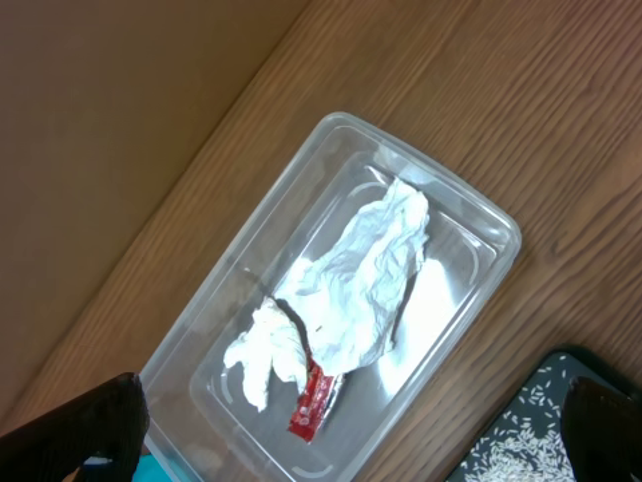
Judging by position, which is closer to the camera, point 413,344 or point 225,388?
point 413,344

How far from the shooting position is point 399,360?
15.82 inches

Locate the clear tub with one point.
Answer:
(471,208)

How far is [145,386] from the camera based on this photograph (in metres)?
0.384

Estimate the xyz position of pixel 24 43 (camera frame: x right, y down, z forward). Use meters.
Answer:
(-0.221, -0.148, 0.338)

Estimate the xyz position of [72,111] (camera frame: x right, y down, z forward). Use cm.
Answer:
(-21.8, -11.4, 39.7)

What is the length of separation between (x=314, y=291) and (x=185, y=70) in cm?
26.3

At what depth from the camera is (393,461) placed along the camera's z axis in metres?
0.390

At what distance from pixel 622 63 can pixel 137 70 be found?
44.5cm

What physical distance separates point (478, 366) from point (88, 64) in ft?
1.398

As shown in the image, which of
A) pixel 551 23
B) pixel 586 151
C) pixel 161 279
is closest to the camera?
pixel 586 151

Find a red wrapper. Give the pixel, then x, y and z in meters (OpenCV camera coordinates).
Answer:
[313, 405], at (-0.006, 0.146, 0.388)

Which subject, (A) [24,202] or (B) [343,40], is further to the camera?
(B) [343,40]

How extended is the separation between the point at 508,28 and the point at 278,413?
444 millimetres

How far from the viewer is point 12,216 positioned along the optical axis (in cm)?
41.7

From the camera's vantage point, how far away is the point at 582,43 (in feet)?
1.261

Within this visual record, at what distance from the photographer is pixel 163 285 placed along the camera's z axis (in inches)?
20.35

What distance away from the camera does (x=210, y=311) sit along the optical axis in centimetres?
41.6

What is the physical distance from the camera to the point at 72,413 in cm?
7.7
